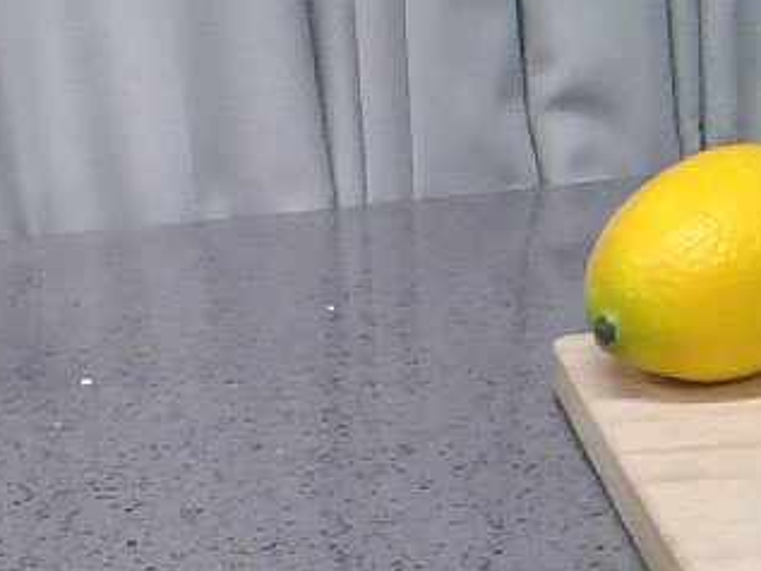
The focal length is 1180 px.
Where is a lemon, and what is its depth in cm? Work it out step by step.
Position in the image: (726, 265)
Edge pixels: (723, 147), (723, 380)
Size in the image = 380 - 147 = 233 px
Actual size ~ 7.0 cm
Distance = focal length * actual size / size in the image = 1180 * 7.0 / 233 = 35.5 cm
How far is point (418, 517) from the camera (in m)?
0.348
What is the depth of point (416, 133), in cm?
70.9
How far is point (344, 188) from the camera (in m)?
0.735
